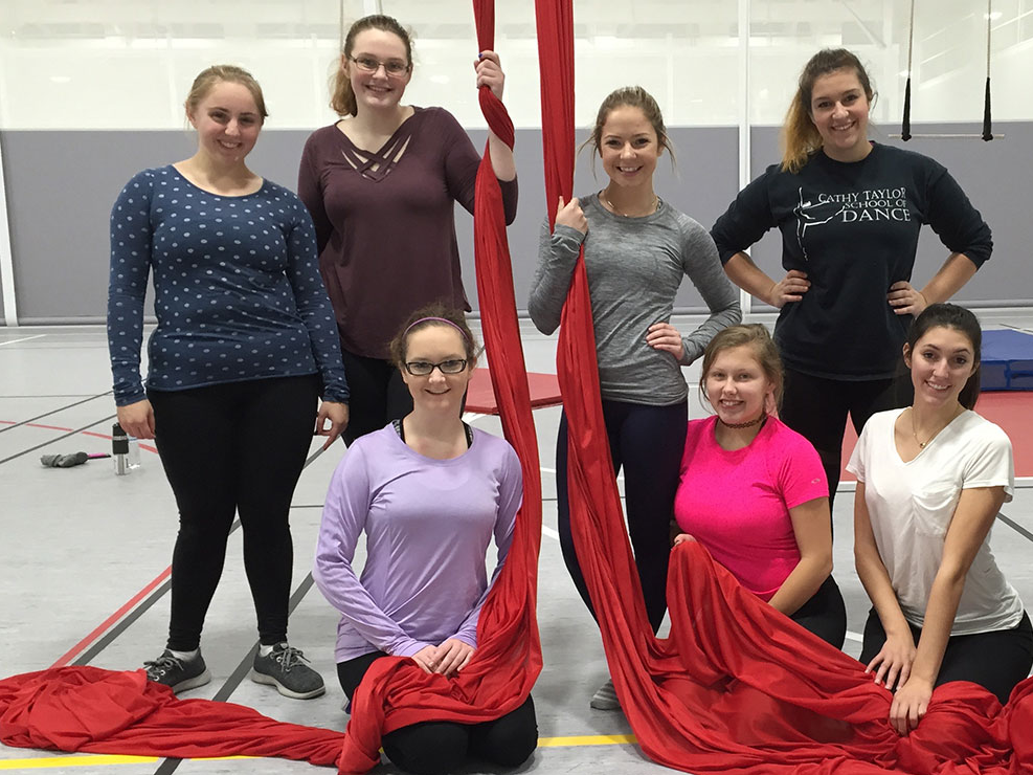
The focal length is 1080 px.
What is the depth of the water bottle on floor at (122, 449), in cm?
446.9
